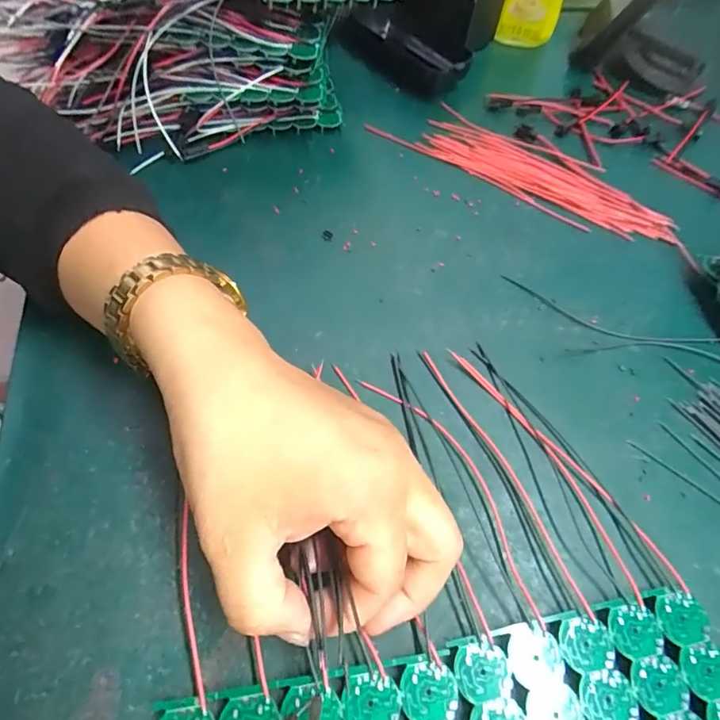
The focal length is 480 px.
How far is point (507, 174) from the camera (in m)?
0.347
